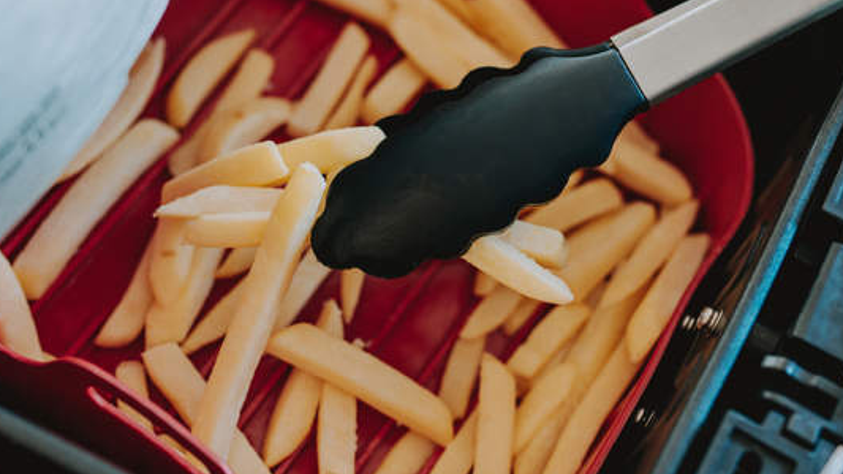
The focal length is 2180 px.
1. Can the hand, opened 1 inch, get around the black tong grip at pixel (476, 160)?
no
2. camera to the black tong grip at pixel (476, 160) distance pls
No need to be exact.
~22 inches
3. Which one's further back, the french fry at pixel (257, 308) or the red silicone liner?
the red silicone liner
